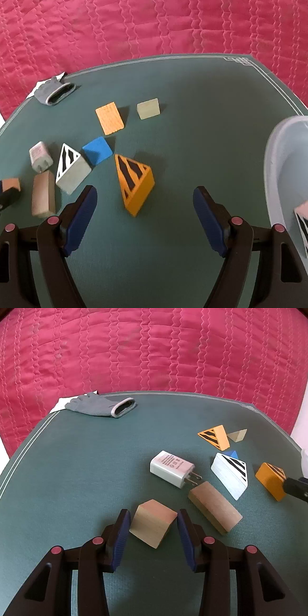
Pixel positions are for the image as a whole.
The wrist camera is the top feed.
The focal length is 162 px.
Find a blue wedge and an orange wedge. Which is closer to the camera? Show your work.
Blue wedge: at (99, 153), depth ≈ 19.1 cm
Orange wedge: at (110, 118), depth ≈ 22.4 cm
Depths: 19.1 < 22.4
Closer: blue wedge
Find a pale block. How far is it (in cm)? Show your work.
Location: (148, 108)
Opposite edges: (137, 112), (159, 106)
Apparent size = √((159 − 137)² + (112 − 106)²) = 23 px
Real size ≈ 3.2 cm
Distance from the camera = focal length × real size ÷ apparent size = 162 × 3.2 ÷ 23 = 22.5 cm
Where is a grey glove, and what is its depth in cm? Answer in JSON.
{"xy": [55, 93], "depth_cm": 33.3}
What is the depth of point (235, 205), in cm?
12.5
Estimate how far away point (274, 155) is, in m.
0.114
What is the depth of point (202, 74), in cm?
30.8
